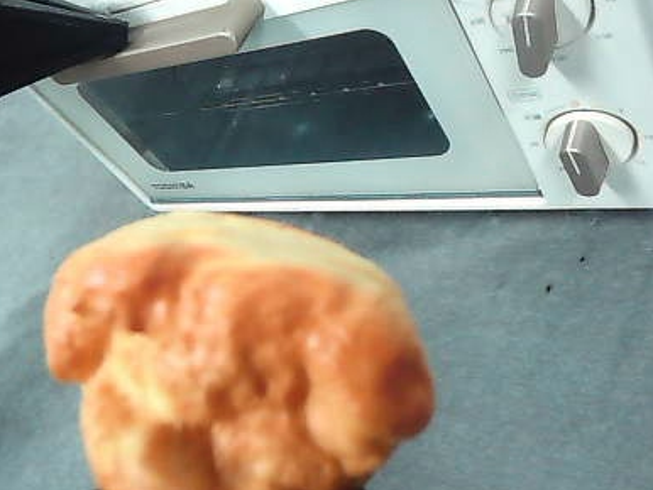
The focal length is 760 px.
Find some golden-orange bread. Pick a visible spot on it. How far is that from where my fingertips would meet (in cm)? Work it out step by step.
Where the fingertips would meet: at (231, 464), depth ≈ 12.3 cm
Golden-orange bread: at (247, 359), depth ≈ 8.4 cm
Ahead = object depth - fingertip depth = 8.4 - 12.3 = -3.9 cm
Right of the fingertips ≈ 0.2 cm
Down from the fingertips ≈ -2.1 cm
Straight-line distance = sqrt(ahead^2 + right^2 + down^2) = sqrt((-3.9)^2 + 0.2^2 + (-2.1)^2) = 4.4 cm
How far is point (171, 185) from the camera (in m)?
0.553
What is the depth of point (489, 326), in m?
0.398
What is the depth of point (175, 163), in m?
0.528
